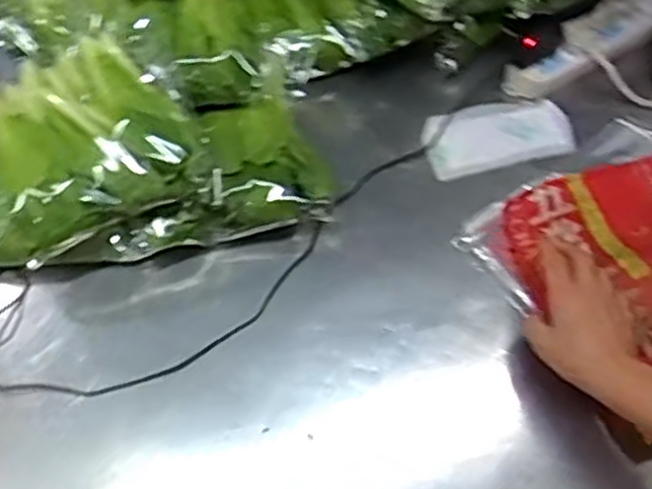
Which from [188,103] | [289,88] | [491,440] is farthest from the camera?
[289,88]

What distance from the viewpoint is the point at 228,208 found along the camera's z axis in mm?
721

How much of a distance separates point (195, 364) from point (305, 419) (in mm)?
109

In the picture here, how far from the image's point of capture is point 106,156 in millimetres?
669

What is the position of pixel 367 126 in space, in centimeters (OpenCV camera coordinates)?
(4.9, -14.1, 94.0)

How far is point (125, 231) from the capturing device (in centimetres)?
70.9

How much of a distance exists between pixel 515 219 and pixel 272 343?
0.257m

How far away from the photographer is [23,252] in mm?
687

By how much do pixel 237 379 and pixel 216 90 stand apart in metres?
0.271

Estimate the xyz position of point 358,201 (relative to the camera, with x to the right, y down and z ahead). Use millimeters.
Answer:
(32, -43, 783)

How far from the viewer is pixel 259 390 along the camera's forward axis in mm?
688

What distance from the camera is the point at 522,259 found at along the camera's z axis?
2.423ft

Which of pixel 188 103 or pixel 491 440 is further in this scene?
pixel 188 103

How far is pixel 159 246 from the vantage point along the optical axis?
720 mm

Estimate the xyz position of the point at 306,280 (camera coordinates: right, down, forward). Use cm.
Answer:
(-1.9, 3.4, 73.6)

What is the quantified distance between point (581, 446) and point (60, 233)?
0.479 meters

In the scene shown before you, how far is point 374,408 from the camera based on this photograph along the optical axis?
2.244ft

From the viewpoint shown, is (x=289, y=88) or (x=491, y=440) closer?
(x=491, y=440)

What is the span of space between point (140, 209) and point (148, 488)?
0.239 m

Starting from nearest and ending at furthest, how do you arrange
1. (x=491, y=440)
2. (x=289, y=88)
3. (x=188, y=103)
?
1. (x=491, y=440)
2. (x=188, y=103)
3. (x=289, y=88)

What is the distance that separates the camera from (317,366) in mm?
698

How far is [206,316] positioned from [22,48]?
35.9 centimetres

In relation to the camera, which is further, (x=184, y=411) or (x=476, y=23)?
(x=476, y=23)
